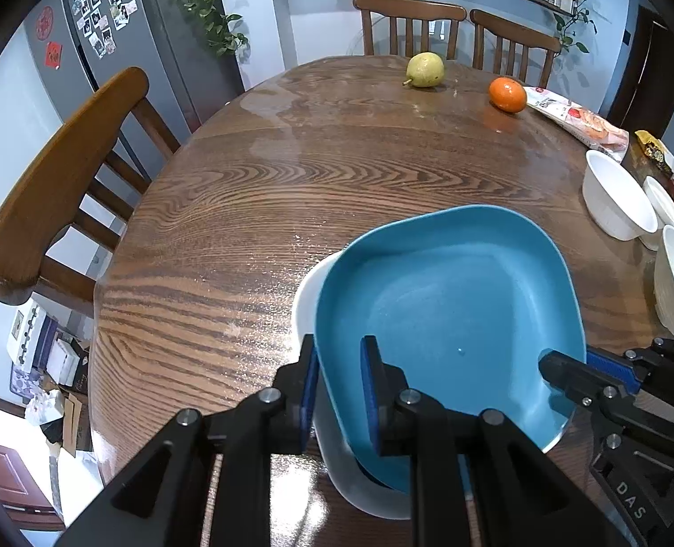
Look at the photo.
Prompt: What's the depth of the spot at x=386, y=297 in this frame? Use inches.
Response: 5 inches.

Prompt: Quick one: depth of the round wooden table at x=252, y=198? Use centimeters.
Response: 22 centimeters.

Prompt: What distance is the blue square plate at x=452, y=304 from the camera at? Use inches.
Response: 5 inches.

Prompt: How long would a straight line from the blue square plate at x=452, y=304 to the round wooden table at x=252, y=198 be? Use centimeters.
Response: 18 centimeters.

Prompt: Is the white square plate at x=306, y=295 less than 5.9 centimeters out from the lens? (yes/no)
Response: No.

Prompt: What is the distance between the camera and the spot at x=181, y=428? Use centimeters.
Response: 6 centimeters.

